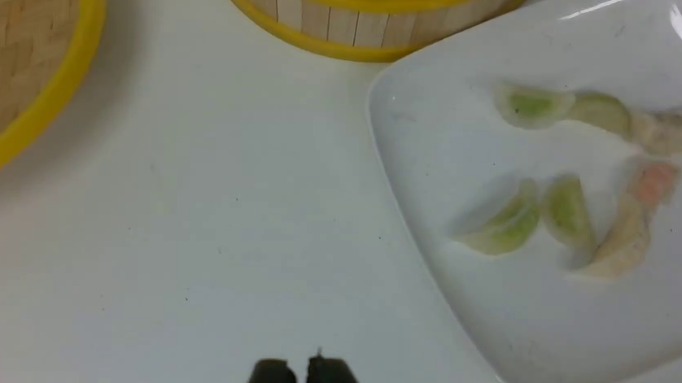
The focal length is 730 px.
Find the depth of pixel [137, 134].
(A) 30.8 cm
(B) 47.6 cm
(B)

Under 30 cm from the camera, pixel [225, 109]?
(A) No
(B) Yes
(A)

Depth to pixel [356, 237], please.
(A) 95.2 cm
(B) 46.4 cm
(B)

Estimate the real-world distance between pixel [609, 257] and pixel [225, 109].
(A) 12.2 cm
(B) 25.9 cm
(B)

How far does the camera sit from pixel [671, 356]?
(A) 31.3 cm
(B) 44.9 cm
(B)

